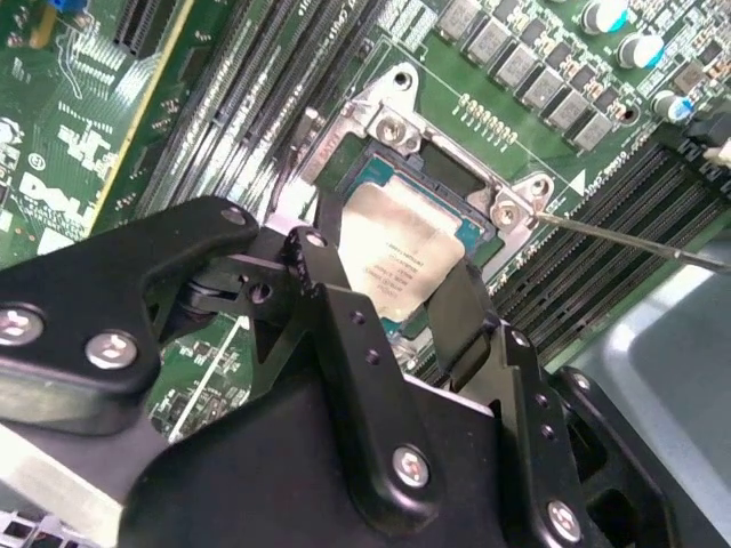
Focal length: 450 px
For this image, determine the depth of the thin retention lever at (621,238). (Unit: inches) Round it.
approximately 5 in
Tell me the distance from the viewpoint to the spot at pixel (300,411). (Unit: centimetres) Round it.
approximately 7 cm
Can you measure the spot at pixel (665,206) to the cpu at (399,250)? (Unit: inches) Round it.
approximately 4 in
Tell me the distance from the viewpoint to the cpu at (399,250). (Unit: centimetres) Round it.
approximately 15 cm
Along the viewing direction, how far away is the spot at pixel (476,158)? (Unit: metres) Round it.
approximately 0.14 m
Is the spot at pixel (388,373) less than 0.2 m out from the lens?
yes
